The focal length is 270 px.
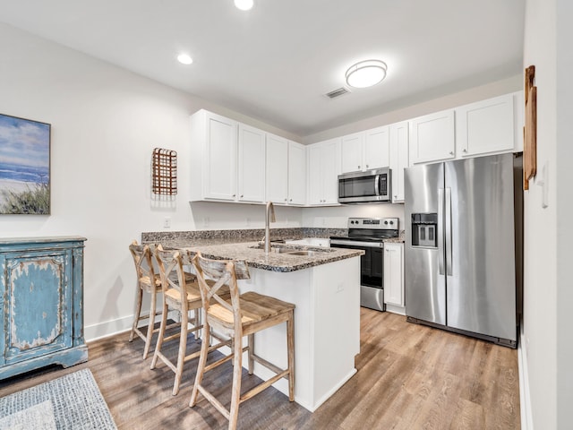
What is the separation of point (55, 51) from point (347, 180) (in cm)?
360

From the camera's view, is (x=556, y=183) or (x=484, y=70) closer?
(x=556, y=183)

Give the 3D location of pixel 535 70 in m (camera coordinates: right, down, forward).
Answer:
(1.18, -0.68, 1.25)

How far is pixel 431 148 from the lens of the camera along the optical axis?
3271 mm

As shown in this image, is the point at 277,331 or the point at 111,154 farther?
the point at 111,154

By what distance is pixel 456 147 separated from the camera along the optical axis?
10.2 feet

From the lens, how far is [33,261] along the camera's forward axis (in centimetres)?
202

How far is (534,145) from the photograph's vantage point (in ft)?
3.84

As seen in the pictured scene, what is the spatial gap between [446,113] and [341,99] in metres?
1.29

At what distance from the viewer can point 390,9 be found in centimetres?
207

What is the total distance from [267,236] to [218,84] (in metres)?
2.14

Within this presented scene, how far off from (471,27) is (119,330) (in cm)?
441

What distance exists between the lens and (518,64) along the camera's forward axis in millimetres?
2785

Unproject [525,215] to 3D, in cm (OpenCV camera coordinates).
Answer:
(187, 0, 207)

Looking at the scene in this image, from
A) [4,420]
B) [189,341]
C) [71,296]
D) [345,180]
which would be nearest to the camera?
[4,420]

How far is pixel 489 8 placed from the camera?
204 centimetres

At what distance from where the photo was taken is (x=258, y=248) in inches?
96.2

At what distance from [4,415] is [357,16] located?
3671 millimetres

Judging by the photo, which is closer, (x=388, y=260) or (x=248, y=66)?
(x=248, y=66)

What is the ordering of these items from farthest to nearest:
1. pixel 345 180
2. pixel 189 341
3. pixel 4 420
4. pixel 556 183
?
pixel 345 180, pixel 189 341, pixel 4 420, pixel 556 183

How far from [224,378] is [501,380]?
6.77 ft

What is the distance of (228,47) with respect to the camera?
254cm

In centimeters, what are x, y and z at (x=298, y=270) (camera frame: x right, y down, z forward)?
(7, 33, 158)
